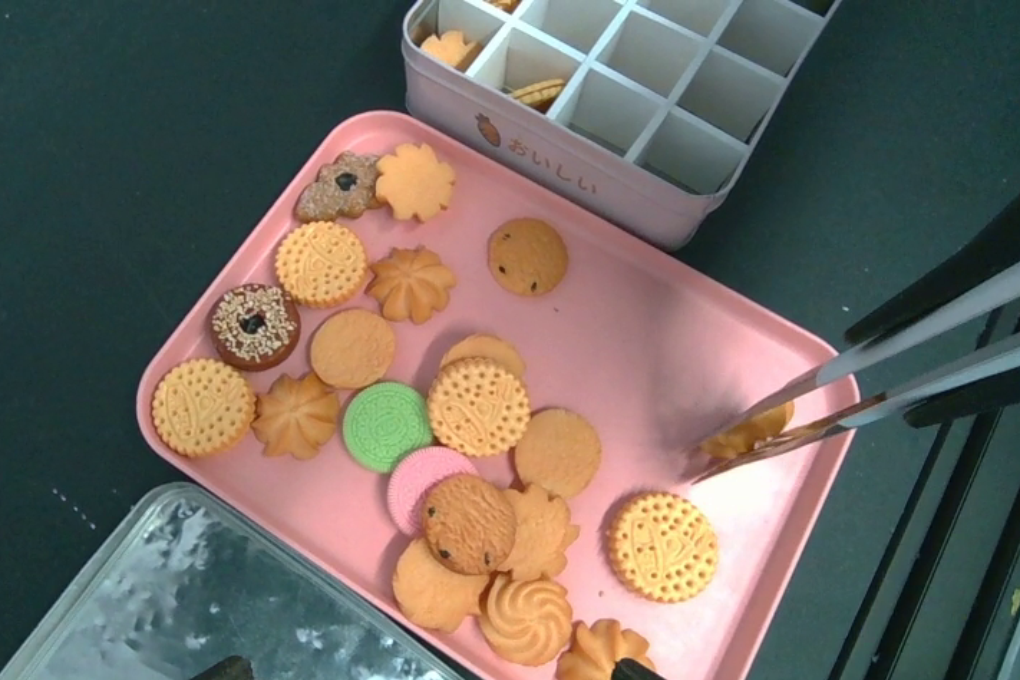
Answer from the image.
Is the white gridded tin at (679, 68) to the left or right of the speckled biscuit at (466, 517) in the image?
right
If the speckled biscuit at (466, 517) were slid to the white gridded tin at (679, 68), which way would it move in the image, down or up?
up
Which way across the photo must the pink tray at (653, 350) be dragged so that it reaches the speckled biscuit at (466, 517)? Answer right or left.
left
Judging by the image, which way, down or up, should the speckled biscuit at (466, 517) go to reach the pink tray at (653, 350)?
up
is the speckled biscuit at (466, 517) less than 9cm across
yes
